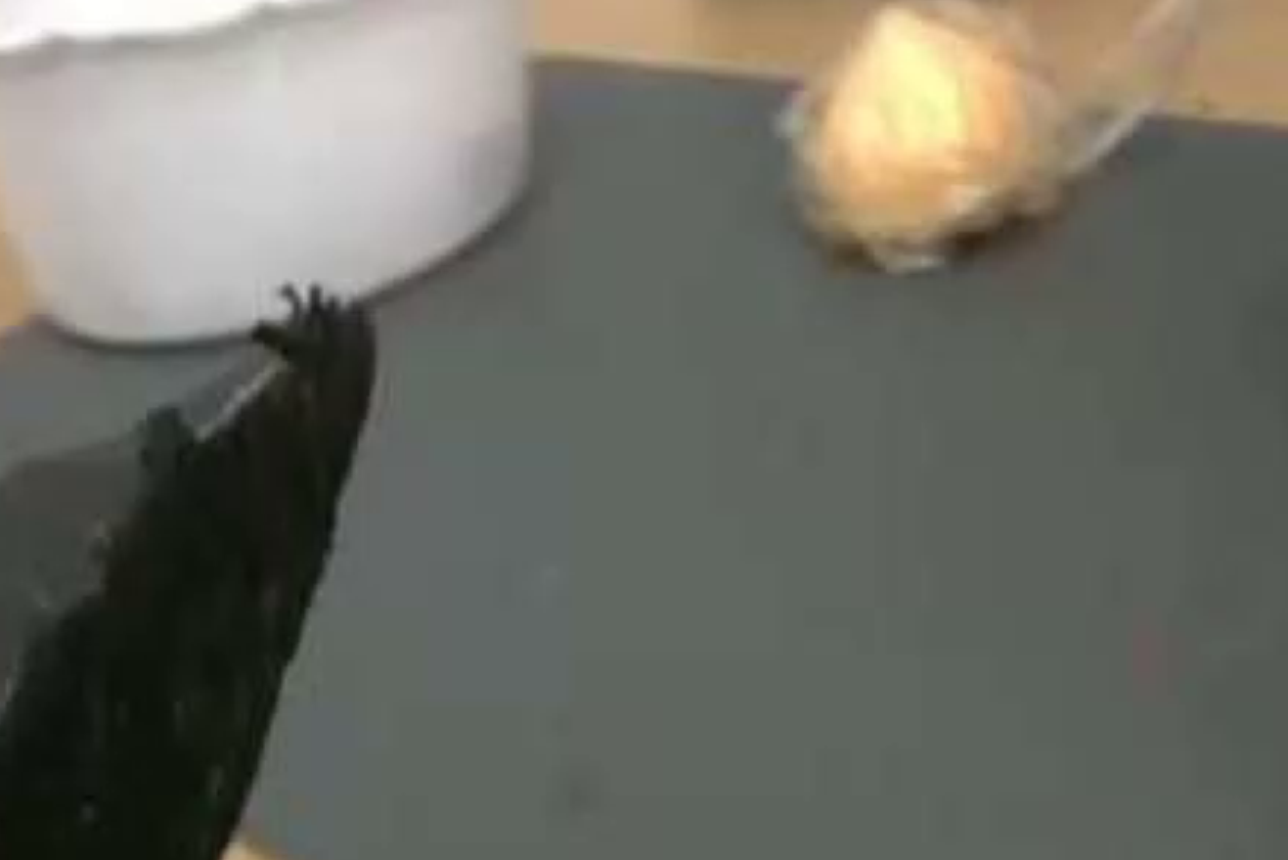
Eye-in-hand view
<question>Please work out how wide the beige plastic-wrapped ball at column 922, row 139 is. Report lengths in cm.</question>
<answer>~8.5 cm</answer>
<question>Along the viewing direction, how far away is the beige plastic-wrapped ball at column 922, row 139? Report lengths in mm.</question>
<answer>~464 mm</answer>
